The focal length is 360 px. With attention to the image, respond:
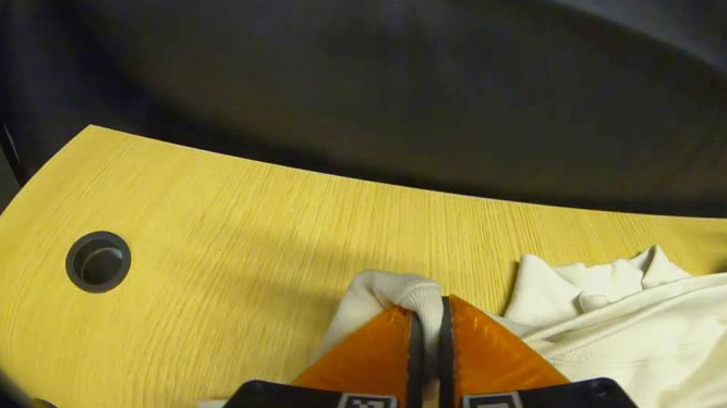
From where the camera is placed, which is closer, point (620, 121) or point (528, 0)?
point (528, 0)

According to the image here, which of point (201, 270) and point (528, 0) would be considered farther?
point (201, 270)

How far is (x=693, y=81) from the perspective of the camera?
0.162 m

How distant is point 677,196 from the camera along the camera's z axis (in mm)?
255

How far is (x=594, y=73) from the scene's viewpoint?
18.1 cm

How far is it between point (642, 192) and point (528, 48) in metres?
0.212

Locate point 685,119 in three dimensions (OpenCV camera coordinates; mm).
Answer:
(267, -72, 192)

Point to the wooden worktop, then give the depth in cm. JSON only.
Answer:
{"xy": [234, 247], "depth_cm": 22.8}

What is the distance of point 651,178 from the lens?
0.246m

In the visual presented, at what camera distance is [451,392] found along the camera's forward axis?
0.083 meters

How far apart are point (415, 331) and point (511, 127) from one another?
0.181m

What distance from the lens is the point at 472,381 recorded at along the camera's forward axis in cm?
8.6

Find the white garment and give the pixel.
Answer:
[670, 345]

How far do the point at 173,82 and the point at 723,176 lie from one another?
21.57 inches

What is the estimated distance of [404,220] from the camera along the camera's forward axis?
256mm

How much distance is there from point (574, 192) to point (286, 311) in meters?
0.258

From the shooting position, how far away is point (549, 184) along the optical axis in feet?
0.874

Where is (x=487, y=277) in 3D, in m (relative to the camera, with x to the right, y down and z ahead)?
(0.082, 0.060, 0.225)

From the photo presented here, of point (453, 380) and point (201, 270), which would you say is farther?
point (201, 270)
